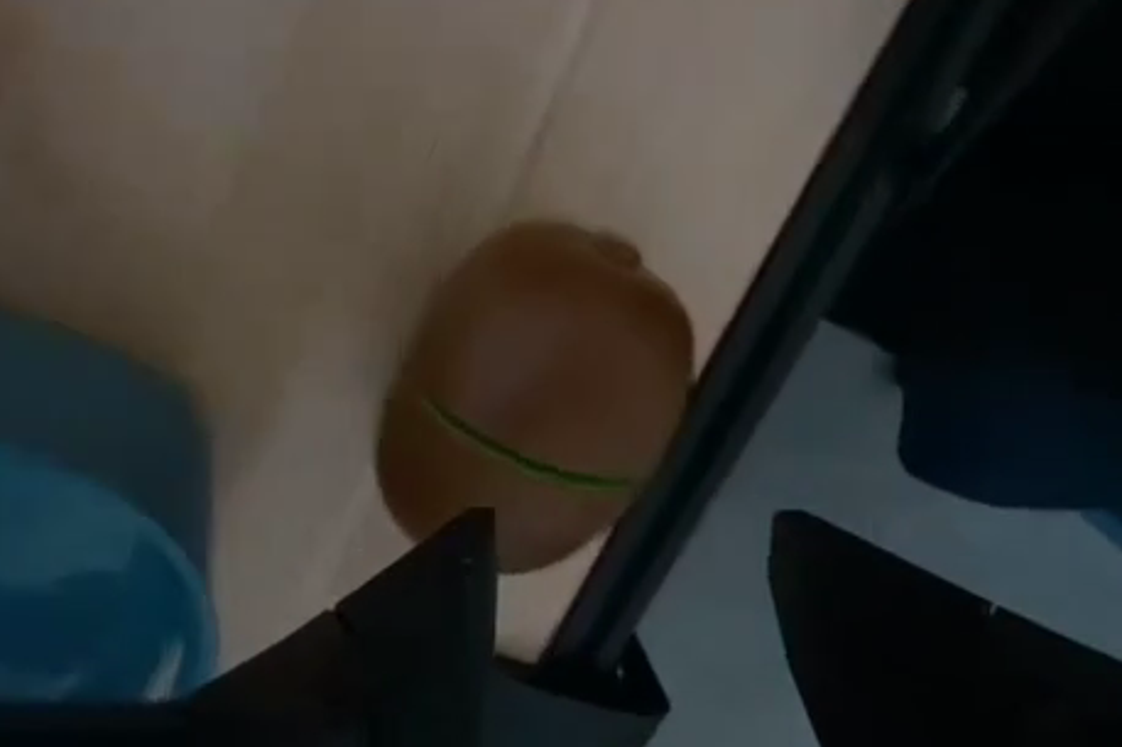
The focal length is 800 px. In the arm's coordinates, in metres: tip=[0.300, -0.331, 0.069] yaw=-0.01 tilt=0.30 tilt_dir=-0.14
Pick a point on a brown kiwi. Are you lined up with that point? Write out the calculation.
Brown kiwi: at (523, 324)
Going straight down, the gripper lands at: (517, 389)
Error right in the image ≈ -0.005 m
Error up in the image ≈ 0.023 m
Image right, in the arm's axes = (cos(yaw), sin(yaw)) = (cos(-0.01), sin(-0.01)) = (1.000, -0.010)
Image up, in the arm's axes = (-sin(yaw), cos(yaw)) = (0.010, 1.000)
Move = error right · image right + error up · image up = -0.005 · (1.000, -0.010) + 0.023 · (0.010, 1.000) = (-0.005, 0.023) m
New position = tip + move = (0.300, -0.331) + (-0.005, 0.023) = (0.295, -0.308) m
Distance to move = √((-0.005)² + 0.023²) = 0.024 m
Lined up (within 0.02 m)? 0.024 ≥ 0.02, so no
